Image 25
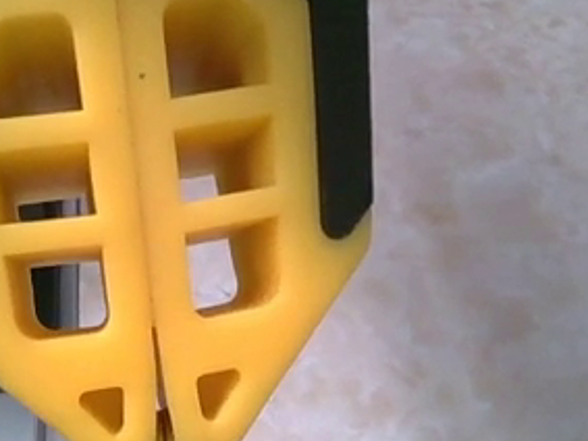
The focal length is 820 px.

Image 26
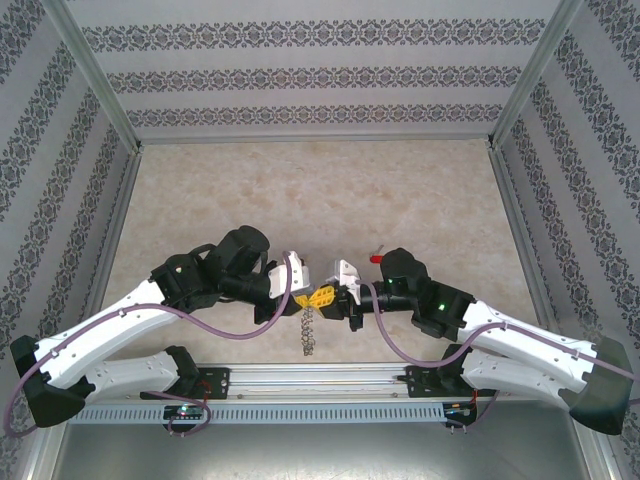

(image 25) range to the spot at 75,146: 81 mm
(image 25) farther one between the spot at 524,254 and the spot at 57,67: the spot at 524,254
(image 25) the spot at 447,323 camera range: 405 mm
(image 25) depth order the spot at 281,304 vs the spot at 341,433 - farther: the spot at 341,433
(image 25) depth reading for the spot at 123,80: 81 mm
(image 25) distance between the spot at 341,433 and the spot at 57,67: 300 mm
